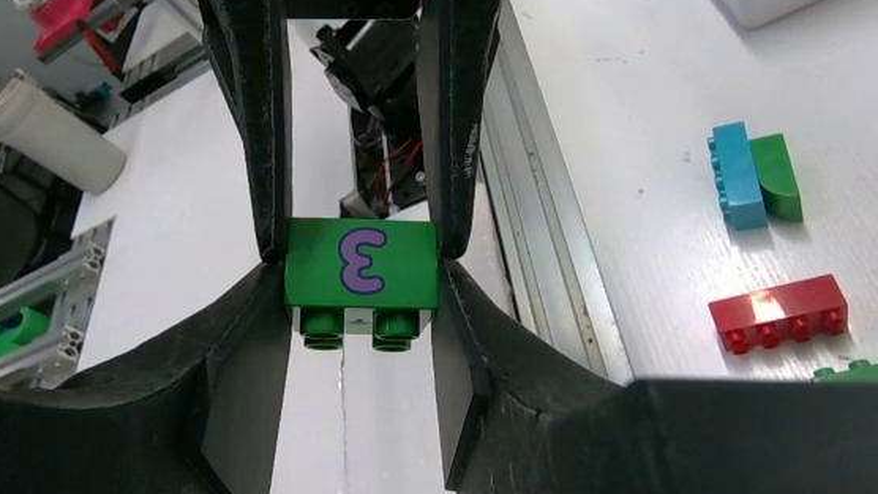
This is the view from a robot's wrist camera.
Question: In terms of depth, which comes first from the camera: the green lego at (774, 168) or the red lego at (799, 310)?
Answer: The red lego is nearer.

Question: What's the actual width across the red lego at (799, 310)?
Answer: 0.029 meters

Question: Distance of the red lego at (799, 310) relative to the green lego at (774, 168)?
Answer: About 0.094 meters apart.

